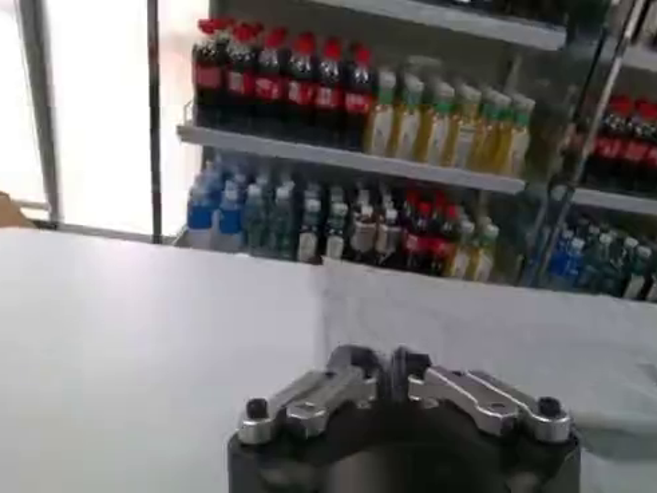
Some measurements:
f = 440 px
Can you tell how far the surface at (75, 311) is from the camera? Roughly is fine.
12 in
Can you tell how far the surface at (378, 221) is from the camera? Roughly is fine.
47 in
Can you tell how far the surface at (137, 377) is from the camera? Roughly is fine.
10 in
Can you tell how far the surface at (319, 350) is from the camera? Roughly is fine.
12 in
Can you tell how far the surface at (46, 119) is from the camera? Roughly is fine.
67 in
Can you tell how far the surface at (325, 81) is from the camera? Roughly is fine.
42 in
